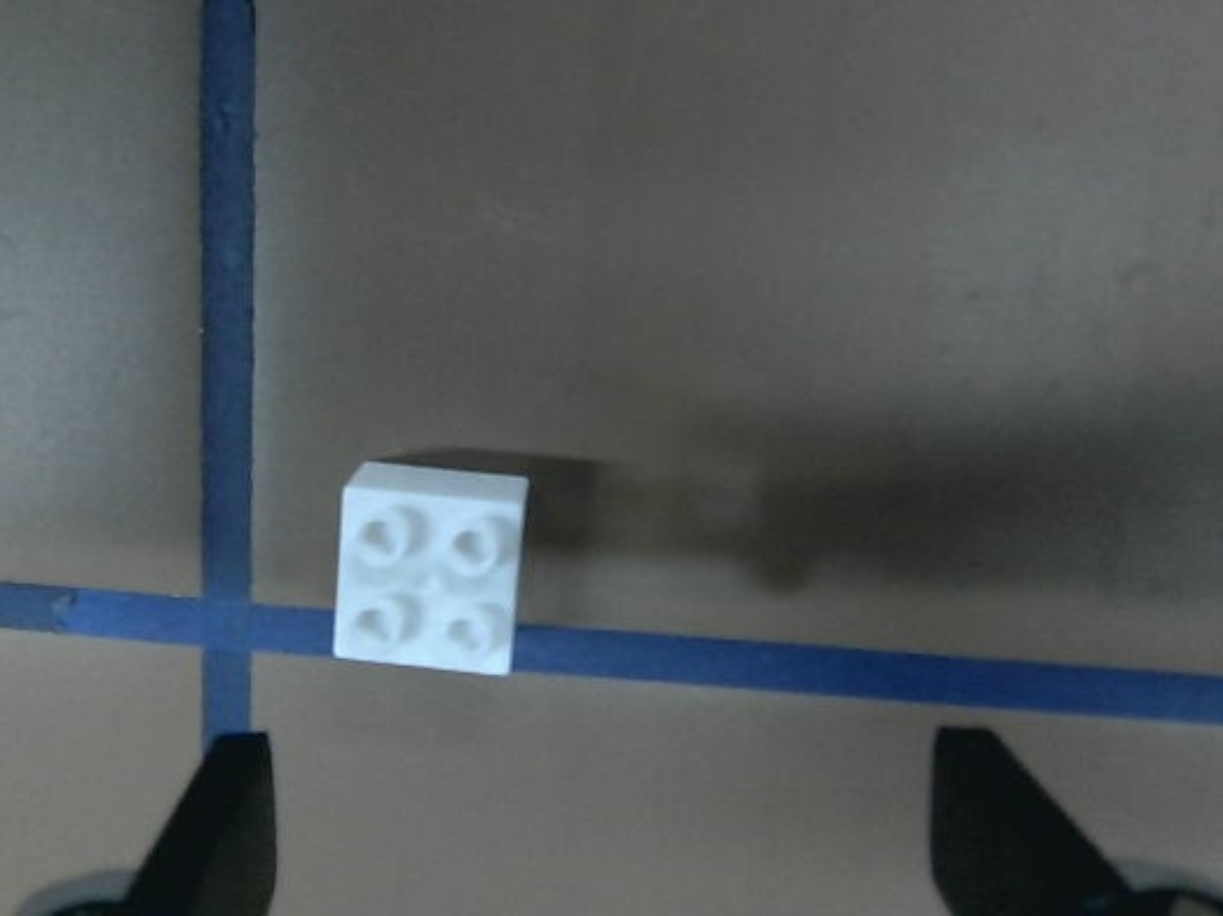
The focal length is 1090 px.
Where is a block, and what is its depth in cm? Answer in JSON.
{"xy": [432, 535], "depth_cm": 18.9}
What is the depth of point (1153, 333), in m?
0.19
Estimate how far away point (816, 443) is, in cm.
20.1
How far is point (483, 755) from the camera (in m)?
0.21
